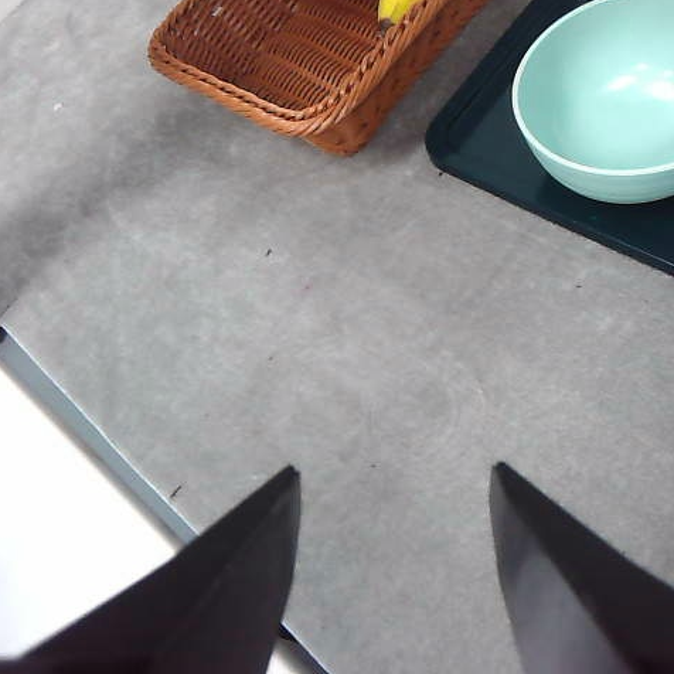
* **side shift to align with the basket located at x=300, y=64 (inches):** 2.7 left
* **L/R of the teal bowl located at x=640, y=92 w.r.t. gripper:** right
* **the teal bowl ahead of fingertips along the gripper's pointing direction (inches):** 11.4
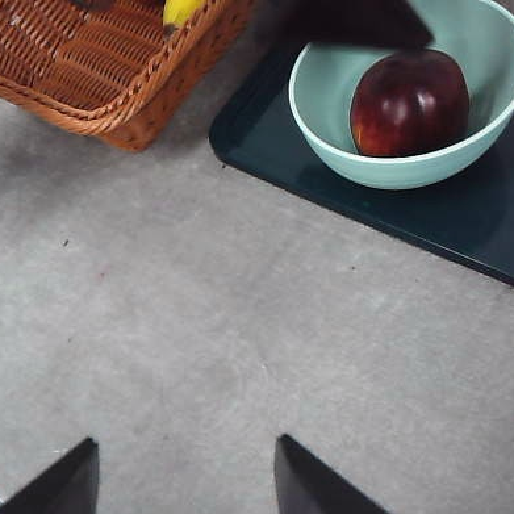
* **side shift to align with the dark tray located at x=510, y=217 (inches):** 6.9 right
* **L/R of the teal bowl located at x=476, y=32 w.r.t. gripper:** right
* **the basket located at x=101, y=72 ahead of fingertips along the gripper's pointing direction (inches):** 15.9
